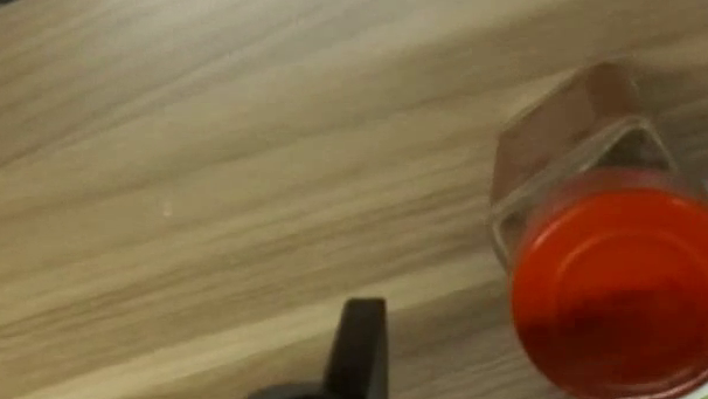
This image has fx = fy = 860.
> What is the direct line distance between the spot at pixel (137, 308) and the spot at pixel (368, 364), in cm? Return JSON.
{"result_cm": 18.4}
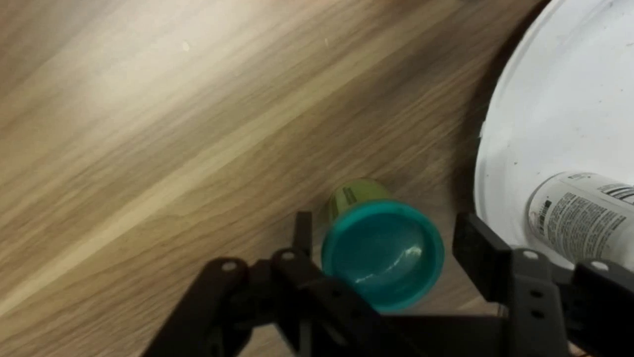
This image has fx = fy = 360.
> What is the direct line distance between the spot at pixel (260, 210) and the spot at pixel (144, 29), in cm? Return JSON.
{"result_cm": 10.4}
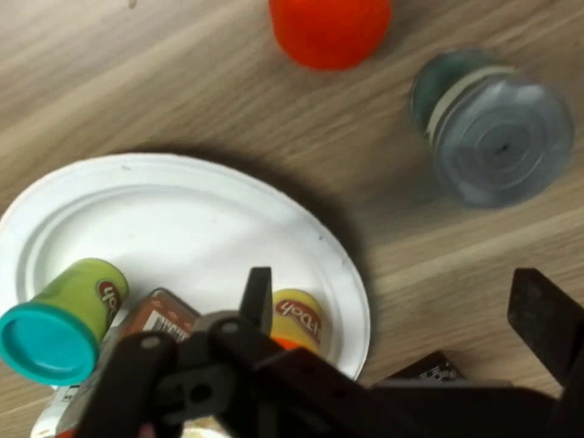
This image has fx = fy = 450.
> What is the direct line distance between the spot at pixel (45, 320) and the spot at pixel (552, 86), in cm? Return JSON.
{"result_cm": 26.0}
